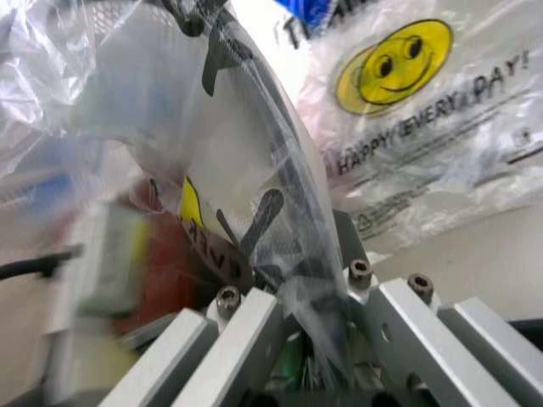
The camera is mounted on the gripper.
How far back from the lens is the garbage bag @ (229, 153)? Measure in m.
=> Roughly 0.101 m.
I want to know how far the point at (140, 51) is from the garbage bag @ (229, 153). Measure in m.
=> That's roughly 0.048 m.
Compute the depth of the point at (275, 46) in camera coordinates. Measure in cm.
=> Roughly 36.3 cm from the viewpoint.
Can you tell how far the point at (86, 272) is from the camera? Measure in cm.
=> 12.5 cm, roughly.
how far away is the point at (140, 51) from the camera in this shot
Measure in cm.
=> Somewhere near 10.8 cm.
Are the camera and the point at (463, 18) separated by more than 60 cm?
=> no
